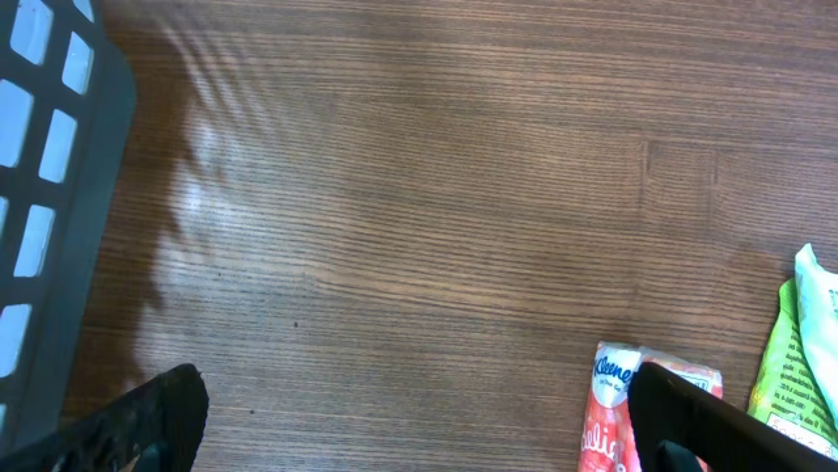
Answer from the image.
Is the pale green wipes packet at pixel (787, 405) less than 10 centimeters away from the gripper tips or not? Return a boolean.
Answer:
false
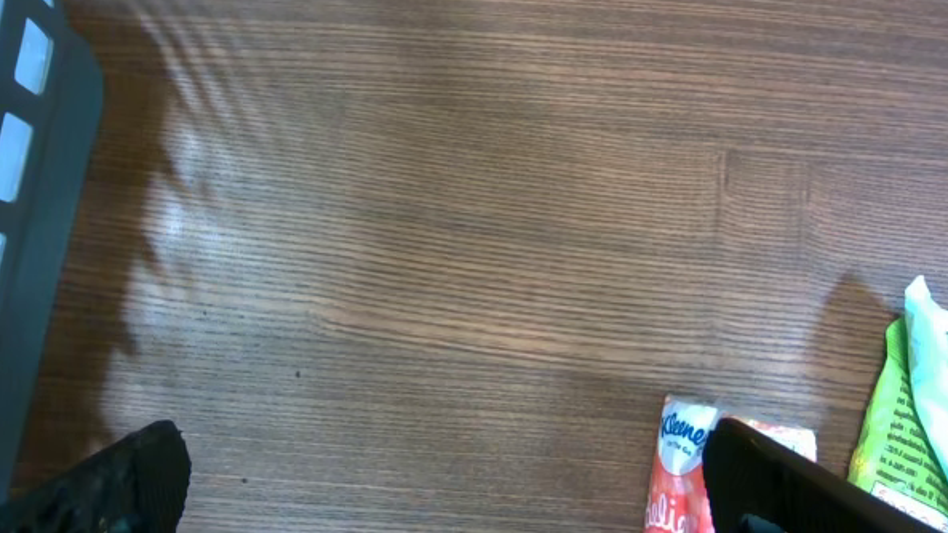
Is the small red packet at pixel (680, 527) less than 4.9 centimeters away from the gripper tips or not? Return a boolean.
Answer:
false
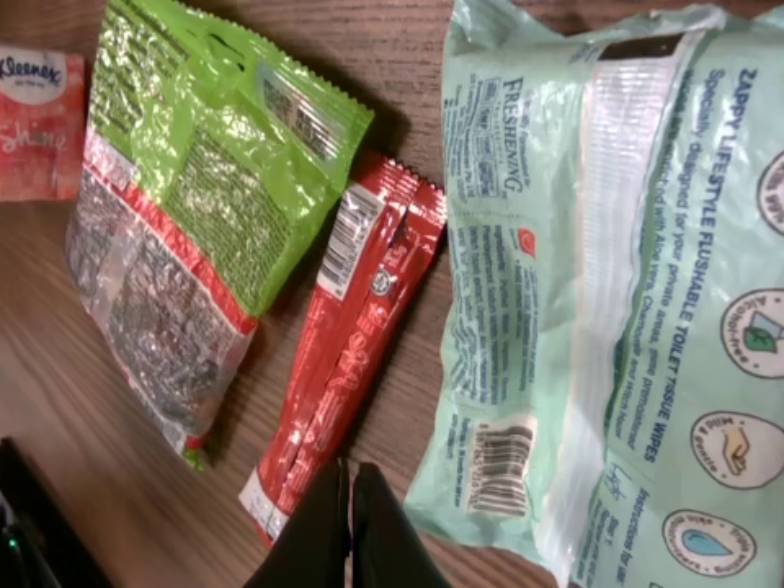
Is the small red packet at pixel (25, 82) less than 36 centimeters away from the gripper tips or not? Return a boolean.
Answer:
true
